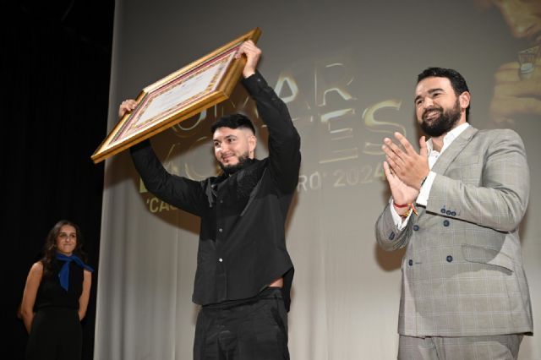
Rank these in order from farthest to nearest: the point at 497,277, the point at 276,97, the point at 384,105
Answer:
the point at 384,105, the point at 276,97, the point at 497,277

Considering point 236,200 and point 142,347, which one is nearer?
point 236,200

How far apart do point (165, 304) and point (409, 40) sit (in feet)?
8.51

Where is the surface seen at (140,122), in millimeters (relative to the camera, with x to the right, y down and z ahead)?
(-590, -260, 2672)

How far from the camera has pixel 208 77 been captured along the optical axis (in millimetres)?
2566

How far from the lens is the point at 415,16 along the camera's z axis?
3.60 meters

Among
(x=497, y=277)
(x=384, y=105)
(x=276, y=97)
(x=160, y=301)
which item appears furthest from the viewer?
(x=160, y=301)

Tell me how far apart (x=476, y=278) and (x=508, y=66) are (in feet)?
5.78

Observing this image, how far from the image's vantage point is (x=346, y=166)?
3697 millimetres

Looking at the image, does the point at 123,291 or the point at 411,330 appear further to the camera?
the point at 123,291

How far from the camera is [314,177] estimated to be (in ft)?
12.6

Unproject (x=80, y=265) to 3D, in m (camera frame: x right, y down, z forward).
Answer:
(-1.50, 0.68, 4.63)

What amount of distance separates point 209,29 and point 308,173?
1539 mm

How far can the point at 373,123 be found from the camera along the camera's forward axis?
362 centimetres

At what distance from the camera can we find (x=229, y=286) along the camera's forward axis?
234 cm

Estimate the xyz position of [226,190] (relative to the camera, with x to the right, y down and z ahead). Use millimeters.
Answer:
(-192, 47, 2590)

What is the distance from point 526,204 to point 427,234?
33 centimetres

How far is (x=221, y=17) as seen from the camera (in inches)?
178

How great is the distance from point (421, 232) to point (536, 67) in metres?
1.60

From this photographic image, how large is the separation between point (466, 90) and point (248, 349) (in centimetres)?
127

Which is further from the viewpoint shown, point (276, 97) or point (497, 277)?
point (276, 97)

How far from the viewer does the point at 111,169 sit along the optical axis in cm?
504

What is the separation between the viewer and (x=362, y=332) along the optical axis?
350 cm
